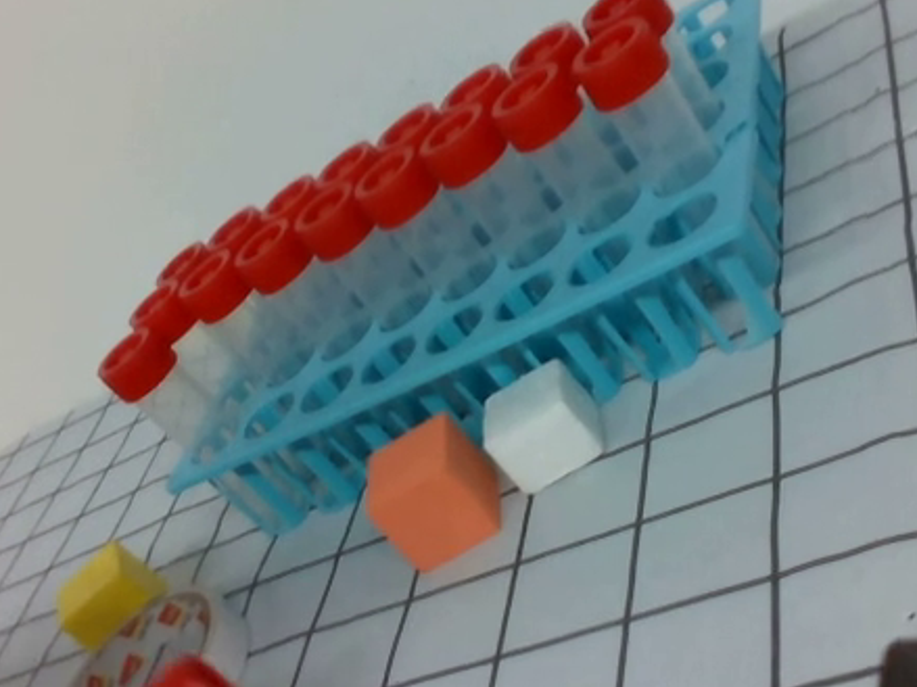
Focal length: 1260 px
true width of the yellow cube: 4.0 centimeters
